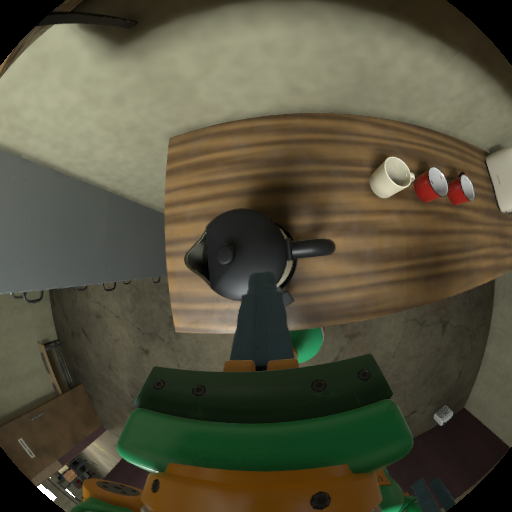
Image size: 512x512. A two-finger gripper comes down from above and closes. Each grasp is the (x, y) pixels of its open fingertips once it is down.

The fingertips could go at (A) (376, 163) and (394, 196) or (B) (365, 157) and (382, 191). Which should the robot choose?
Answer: A

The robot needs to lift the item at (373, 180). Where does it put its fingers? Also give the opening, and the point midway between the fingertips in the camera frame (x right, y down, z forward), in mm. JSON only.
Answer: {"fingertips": [[380, 161], [403, 191]], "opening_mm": 90, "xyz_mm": [327, -191, 353]}

